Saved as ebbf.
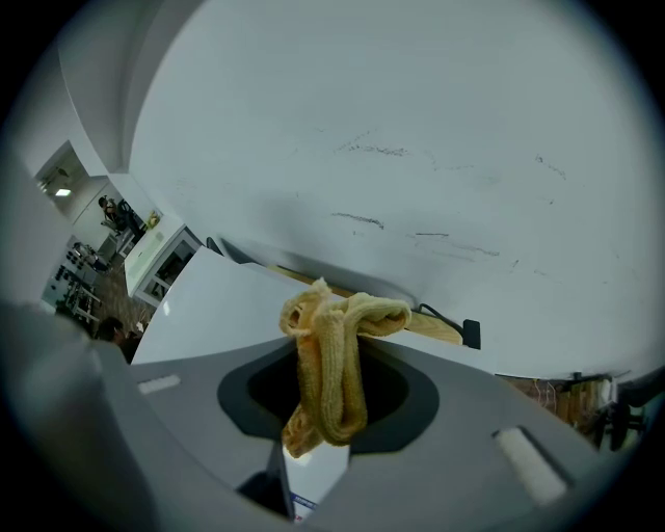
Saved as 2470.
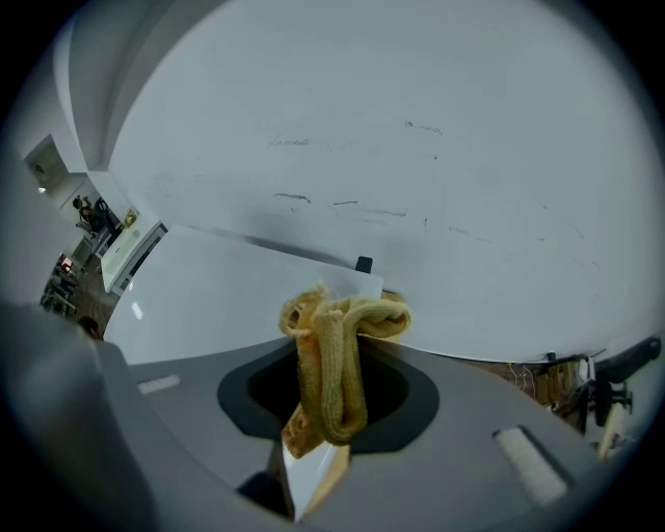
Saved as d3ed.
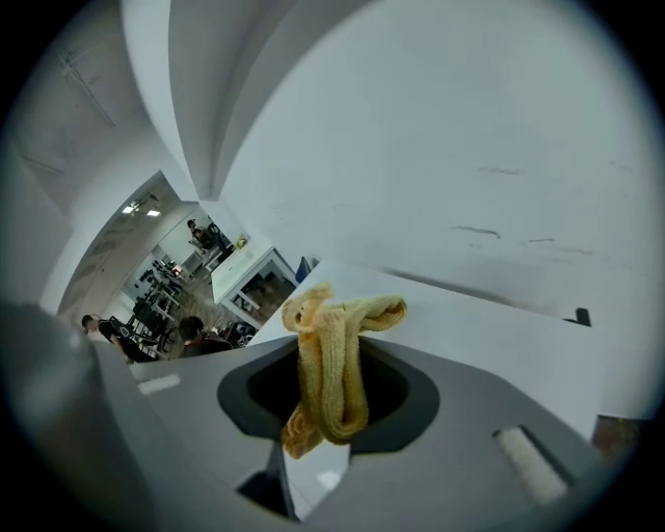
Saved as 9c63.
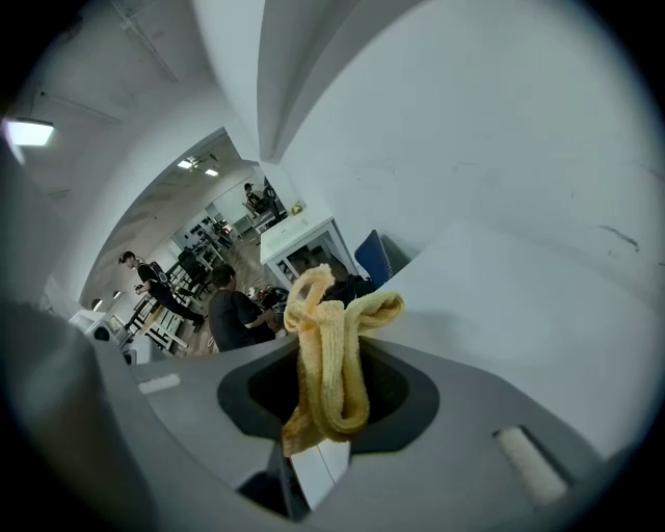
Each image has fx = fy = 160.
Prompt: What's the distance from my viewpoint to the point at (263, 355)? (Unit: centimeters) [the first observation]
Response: Looking through the camera, the point at (263, 355) is about 7.0 centimeters away.

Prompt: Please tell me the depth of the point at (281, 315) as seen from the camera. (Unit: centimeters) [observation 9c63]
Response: The distance between the lens and the point at (281, 315) is 164.5 centimeters.

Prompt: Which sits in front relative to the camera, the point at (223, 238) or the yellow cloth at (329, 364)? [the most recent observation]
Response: When the point at (223, 238) and the yellow cloth at (329, 364) are compared by distance to the camera, the closer is the yellow cloth at (329, 364).

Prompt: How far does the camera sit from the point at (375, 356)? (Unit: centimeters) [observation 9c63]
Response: The distance between the lens and the point at (375, 356) is 7.6 centimeters.

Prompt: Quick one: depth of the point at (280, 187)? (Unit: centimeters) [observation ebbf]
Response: The camera sees the point at (280, 187) at a depth of 23.4 centimeters.

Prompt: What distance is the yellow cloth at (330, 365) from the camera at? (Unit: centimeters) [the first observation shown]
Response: Measured from the camera, the yellow cloth at (330, 365) is 8.1 centimeters away.

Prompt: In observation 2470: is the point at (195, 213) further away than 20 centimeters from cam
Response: Yes

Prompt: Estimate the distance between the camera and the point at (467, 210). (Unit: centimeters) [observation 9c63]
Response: The estimated depth of the point at (467, 210) from the camera is 26.3 centimeters.

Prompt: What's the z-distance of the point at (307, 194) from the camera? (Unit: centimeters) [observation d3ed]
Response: Relative to the camera, the point at (307, 194) sits at a depth of 42.8 centimeters.

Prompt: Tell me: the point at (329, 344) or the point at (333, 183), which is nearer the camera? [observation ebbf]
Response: Checking the point at (329, 344) against the point at (333, 183), the one with less depth is the point at (329, 344).

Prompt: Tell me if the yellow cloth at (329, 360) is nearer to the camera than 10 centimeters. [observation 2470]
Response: Yes

